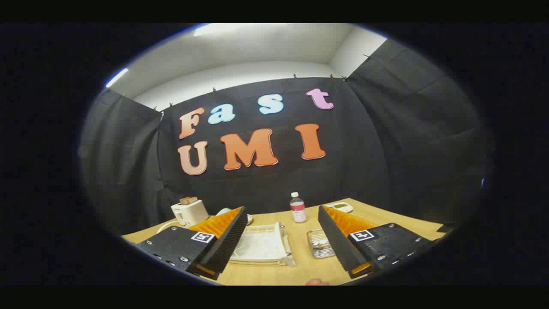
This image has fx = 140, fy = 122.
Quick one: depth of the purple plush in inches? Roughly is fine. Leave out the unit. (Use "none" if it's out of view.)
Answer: none
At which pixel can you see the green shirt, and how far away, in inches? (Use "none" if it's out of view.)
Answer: none
Estimate the camera's range to the white toaster. I need it in inches. Roughly is fine. Leave out the unit. (Use "none" if it's out of view.)
Answer: 22
